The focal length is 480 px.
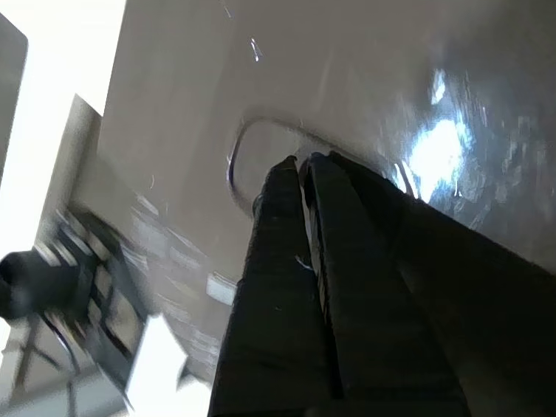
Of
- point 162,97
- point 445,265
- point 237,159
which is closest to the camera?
point 445,265

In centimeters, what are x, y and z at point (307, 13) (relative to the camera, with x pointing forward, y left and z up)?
(14.2, -0.9, 5.9)

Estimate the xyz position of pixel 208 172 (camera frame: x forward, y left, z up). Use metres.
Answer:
(0.183, 0.027, 0.014)

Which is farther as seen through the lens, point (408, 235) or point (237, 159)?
point (237, 159)

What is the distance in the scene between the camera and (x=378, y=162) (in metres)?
0.135

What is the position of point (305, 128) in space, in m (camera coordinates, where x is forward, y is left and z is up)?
(0.150, -0.008, 0.025)

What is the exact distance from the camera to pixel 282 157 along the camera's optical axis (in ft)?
0.517

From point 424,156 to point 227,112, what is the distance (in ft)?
0.248

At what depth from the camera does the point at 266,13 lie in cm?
15.2

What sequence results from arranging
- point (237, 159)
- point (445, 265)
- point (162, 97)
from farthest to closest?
1. point (162, 97)
2. point (237, 159)
3. point (445, 265)

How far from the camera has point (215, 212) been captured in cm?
18.5

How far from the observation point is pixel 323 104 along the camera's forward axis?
14.4 centimetres

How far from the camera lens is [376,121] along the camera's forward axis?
0.134m

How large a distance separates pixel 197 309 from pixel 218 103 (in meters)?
0.086

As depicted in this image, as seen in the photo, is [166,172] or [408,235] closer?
[408,235]

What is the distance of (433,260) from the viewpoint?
0.130 m

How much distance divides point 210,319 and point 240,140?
0.077 metres

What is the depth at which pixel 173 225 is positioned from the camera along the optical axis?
203mm

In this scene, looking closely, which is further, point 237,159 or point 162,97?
point 162,97

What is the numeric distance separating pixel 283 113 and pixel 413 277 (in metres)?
0.065

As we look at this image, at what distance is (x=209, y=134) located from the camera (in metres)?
0.179

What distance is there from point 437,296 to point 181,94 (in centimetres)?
12.0

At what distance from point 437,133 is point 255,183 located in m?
0.068
